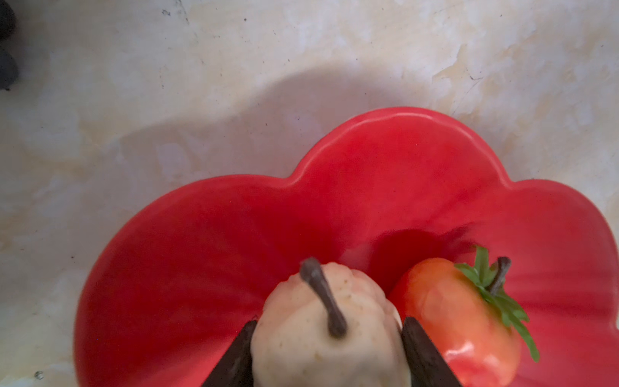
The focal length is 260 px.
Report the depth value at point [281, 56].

Its depth is about 130 mm.

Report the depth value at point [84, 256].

Its depth is about 125 mm.

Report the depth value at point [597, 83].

Its depth is about 158 mm.

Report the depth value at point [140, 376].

Its depth is about 96 mm.

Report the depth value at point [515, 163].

Its depth is about 154 mm.

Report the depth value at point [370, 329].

Its depth is about 67 mm.

